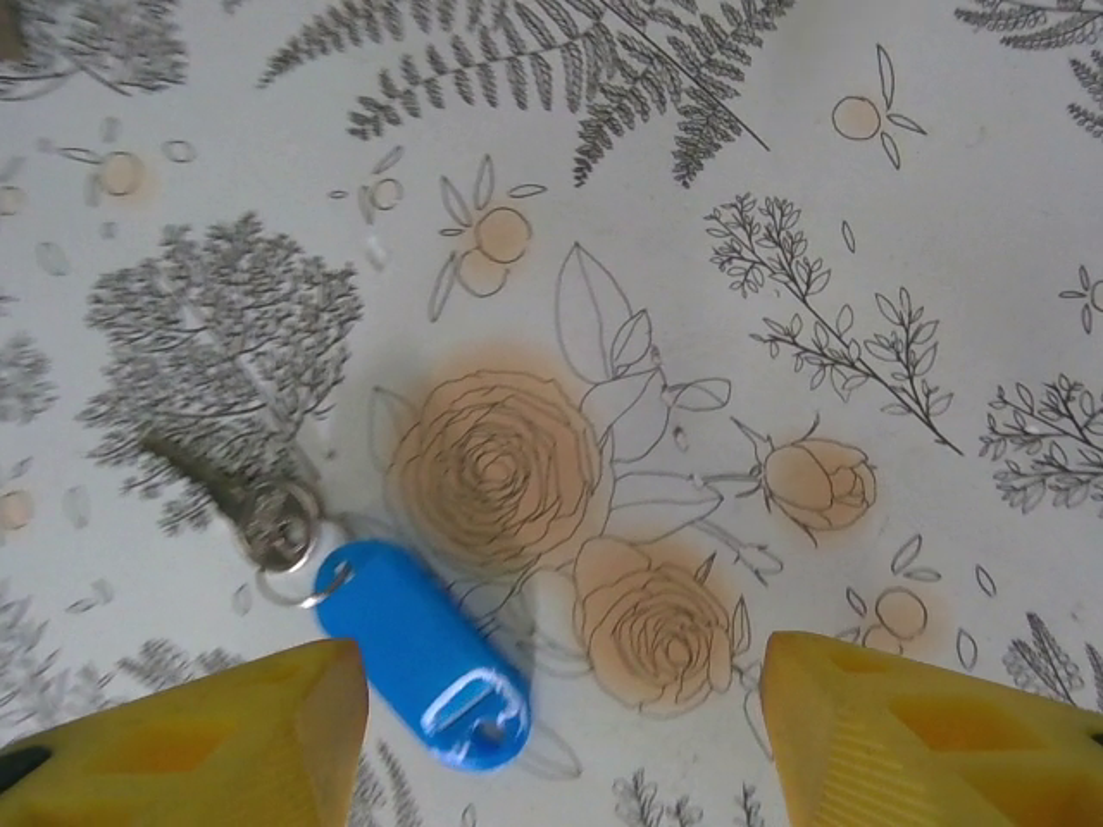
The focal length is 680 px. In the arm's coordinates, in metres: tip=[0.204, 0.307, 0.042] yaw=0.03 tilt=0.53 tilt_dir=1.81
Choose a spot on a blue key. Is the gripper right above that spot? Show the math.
Blue key: at (454, 690)
Going straight down, the gripper lands at: (582, 623)
Offset right in the image ≈ -0.022 m
Offset up in the image ≈ -0.010 m
Image right, in the arm's axes = (cos(yaw), sin(yaw)) = (cos(0.03), sin(0.03)) = (1.000, 0.030)
Image up, in the arm's axes = (-sin(yaw), cos(yaw)) = (-0.030, 1.000)
Move = offset right × image right + offset up × image up = -0.022 × (1.000, 0.030) + (-0.010) × (-0.030, 1.000) = (-0.022, -0.011) m
New position = tip + move = (0.204, 0.307) + (-0.022, -0.011) = (0.182, 0.296) m
Distance to move = √((-0.022)² + (-0.011)²) = 0.025 m
Lined up (within 0.02 m)? 0.025 ≥ 0.02, so no
